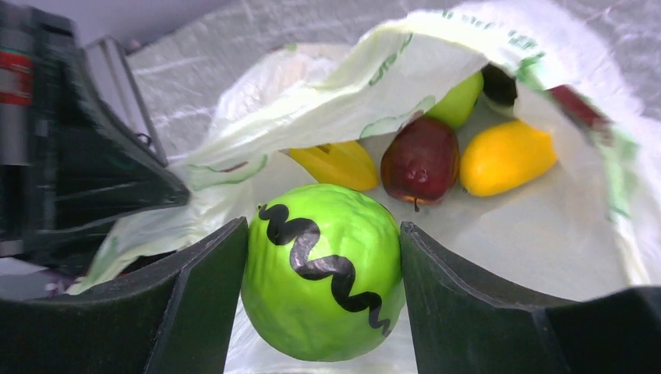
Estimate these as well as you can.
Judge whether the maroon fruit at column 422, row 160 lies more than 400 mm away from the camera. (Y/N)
N.

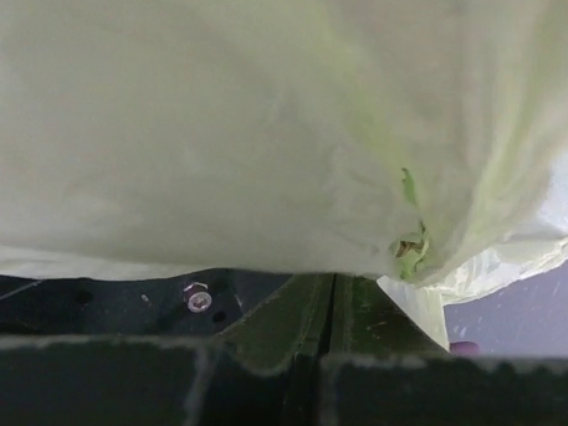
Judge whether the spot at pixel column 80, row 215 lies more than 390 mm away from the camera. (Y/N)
N.

